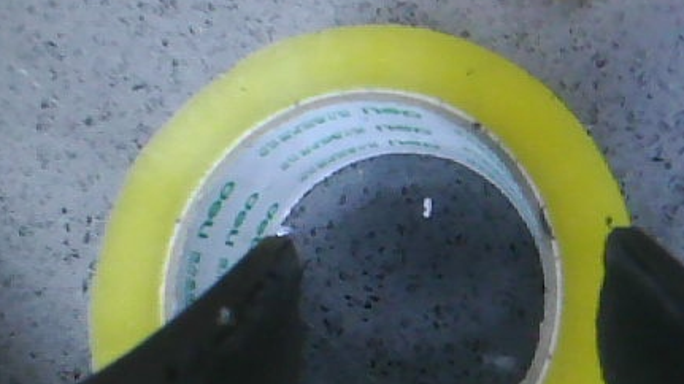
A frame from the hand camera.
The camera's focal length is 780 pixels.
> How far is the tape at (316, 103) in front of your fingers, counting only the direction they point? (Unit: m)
0.065 m
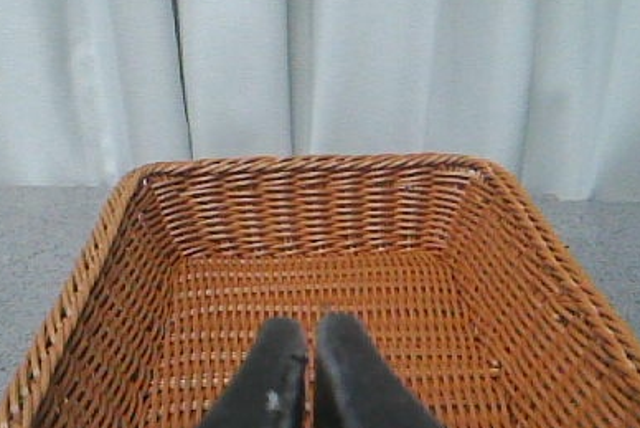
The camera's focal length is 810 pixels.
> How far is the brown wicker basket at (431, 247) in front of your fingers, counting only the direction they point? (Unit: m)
0.376 m
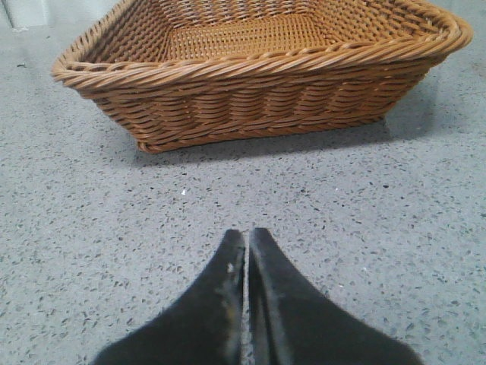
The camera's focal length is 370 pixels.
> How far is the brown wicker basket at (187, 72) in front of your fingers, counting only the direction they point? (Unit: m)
0.100 m
